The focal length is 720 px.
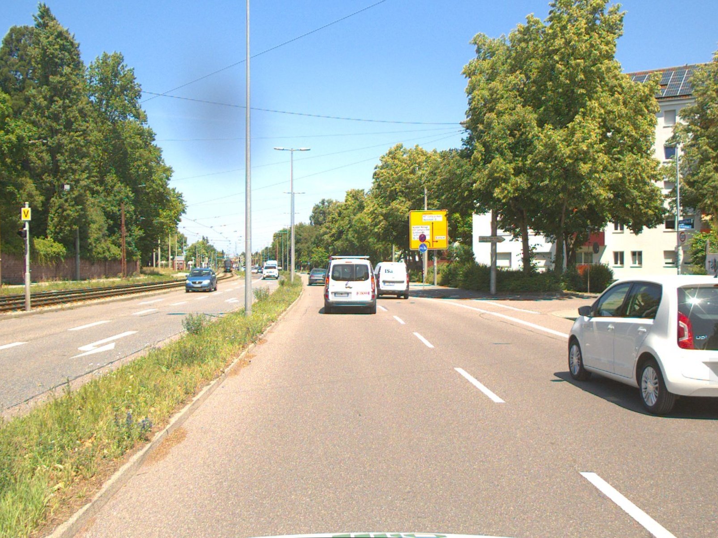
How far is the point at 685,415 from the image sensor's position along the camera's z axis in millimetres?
7371

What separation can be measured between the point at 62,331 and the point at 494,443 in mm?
13998

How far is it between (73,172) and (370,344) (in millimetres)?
56137

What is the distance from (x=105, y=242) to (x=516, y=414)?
2955 inches

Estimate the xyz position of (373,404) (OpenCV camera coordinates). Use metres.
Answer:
(0.16, 1.45, 8.15)

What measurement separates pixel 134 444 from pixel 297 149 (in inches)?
1639

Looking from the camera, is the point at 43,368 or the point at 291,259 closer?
the point at 43,368

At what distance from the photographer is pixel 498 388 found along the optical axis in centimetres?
935

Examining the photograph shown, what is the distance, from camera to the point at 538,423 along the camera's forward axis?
730 centimetres

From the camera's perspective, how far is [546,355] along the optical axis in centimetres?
1303

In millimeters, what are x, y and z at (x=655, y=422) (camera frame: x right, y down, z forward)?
(2997, 1479, 7361)

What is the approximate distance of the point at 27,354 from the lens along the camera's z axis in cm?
1278

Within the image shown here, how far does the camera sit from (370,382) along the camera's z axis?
9.79 meters

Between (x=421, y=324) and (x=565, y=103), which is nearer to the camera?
(x=421, y=324)

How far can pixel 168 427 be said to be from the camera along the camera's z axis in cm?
640

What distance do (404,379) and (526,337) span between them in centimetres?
678

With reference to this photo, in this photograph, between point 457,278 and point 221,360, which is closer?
point 221,360

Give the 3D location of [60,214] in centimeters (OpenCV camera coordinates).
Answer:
(-2647, -466, 6393)

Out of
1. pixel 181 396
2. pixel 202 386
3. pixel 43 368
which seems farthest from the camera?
pixel 43 368

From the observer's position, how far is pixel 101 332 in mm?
17014

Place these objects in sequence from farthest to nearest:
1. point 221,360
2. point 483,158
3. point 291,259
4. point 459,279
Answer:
point 459,279
point 291,259
point 483,158
point 221,360

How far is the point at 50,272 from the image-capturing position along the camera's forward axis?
6192 centimetres

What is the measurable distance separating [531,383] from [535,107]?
31.5m
